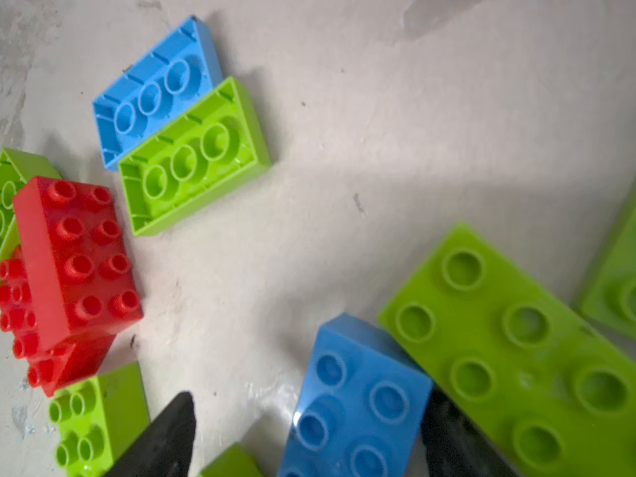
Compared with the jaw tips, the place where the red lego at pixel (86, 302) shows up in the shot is higher.
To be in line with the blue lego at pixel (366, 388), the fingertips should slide 0.6 inches to the right.
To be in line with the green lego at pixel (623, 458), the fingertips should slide 2.4 inches to the right.
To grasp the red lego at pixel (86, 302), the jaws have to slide left.
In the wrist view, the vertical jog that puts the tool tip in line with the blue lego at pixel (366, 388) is 0.7 inches up.
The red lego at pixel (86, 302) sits 5.1 inches from the camera.
